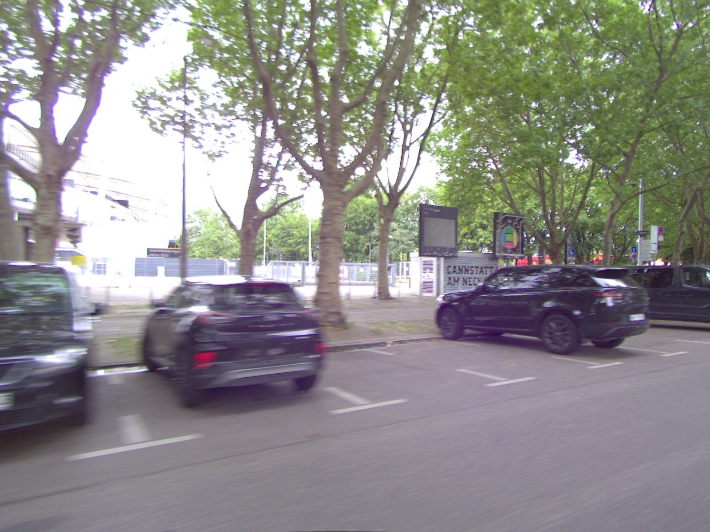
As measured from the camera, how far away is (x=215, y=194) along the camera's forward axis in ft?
63.7

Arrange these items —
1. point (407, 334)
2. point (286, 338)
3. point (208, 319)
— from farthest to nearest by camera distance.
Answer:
1. point (407, 334)
2. point (286, 338)
3. point (208, 319)

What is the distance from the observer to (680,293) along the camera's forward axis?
44.7 feet

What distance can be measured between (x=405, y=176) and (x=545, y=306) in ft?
43.7

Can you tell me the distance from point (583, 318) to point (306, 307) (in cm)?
594

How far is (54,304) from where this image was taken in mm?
5508

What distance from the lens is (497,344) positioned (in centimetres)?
958

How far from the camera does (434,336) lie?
1127 centimetres

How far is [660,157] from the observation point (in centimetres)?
1802

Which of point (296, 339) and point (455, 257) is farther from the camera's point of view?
point (455, 257)

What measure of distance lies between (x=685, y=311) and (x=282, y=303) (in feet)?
44.8

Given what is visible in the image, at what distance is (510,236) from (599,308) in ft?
68.6

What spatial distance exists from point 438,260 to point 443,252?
868mm

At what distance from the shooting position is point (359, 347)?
9.31 m

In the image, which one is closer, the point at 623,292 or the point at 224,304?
the point at 224,304

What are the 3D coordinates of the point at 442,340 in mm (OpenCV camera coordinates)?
(2054, 1699, 10399)

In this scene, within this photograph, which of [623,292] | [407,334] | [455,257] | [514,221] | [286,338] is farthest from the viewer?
[514,221]

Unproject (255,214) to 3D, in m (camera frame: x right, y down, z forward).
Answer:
(-4.22, -2.11, 18.35)

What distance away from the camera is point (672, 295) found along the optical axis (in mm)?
13773

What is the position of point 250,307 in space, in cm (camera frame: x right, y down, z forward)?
(-120, 46, 496)

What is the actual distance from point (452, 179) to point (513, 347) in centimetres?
2309

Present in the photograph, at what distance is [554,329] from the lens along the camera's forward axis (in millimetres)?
9094

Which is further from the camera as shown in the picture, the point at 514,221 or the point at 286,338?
the point at 514,221
